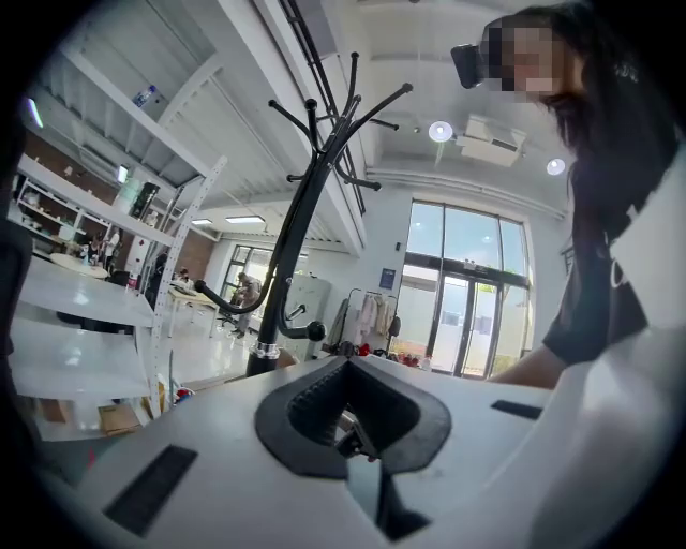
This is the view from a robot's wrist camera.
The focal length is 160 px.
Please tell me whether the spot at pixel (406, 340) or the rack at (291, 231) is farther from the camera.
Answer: the spot at pixel (406, 340)
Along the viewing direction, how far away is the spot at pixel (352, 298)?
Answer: 3.46 m
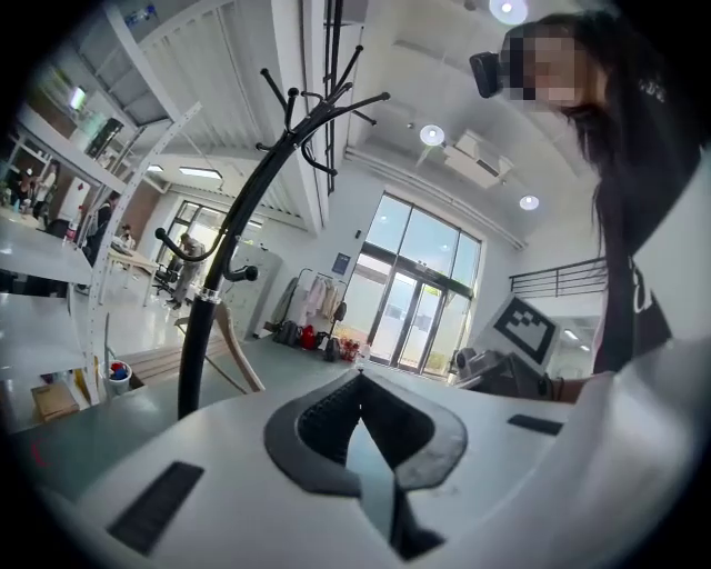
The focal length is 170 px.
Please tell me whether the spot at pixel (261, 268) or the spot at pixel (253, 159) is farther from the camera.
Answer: the spot at pixel (261, 268)
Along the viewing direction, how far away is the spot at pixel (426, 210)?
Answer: 4.52 m
